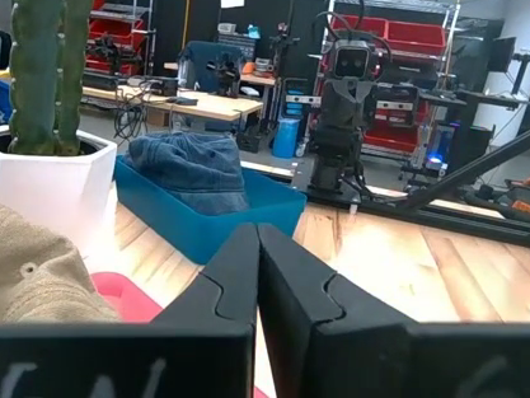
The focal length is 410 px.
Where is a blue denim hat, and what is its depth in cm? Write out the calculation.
Pixel: (188, 162)
Endpoints: (141, 173), (240, 173)
Span in pixels = 240 - 141 = 99 px
Real span: about 14.1 cm
Distance from the camera = focal length * real span / span in pixels = 410 * 14.1 / 99 = 58.4 cm
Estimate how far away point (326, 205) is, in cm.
75.1
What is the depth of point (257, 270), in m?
0.08
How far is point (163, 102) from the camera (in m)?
2.11
